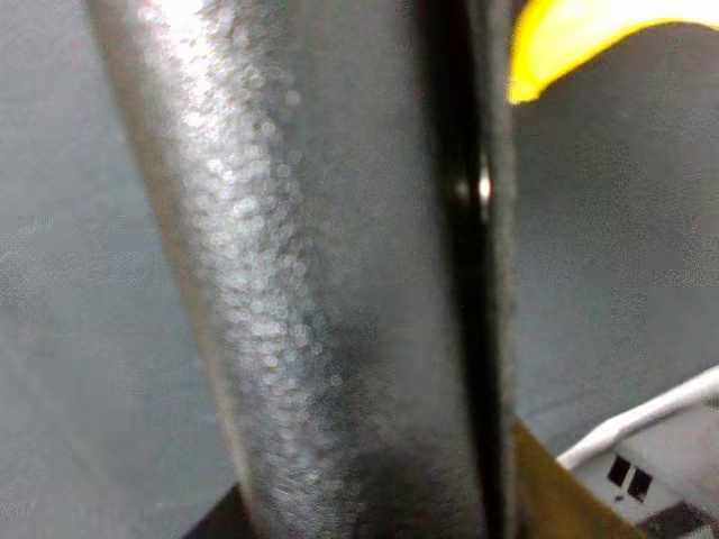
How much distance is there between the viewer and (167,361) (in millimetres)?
309

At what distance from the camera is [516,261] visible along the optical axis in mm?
318

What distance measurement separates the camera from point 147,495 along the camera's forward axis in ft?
1.091

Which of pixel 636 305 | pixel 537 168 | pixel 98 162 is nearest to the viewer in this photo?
pixel 98 162

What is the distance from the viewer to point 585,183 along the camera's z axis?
0.310 m

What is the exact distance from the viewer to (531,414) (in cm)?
35.2

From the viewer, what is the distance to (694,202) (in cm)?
32.3

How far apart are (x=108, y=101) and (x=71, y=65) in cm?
1.8

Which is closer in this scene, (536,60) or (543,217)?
(536,60)

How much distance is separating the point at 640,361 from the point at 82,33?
0.972 ft

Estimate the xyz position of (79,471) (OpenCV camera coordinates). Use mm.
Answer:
(-129, 95, 320)

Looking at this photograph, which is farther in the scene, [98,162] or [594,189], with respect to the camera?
[594,189]

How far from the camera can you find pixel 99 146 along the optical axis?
10.59 inches

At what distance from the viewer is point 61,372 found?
0.300 metres

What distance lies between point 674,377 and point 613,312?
0.187ft

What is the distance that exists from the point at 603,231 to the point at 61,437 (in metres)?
0.266

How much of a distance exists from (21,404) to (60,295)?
0.182 feet

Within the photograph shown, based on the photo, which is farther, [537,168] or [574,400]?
[574,400]

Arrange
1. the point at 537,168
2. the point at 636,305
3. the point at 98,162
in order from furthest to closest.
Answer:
the point at 636,305 > the point at 537,168 > the point at 98,162

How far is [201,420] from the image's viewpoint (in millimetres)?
323

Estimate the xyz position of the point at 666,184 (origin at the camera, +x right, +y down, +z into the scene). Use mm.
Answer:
(142, -38, 317)

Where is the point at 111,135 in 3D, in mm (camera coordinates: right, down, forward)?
(-96, -51, 268)

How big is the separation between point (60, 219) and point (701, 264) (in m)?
0.294
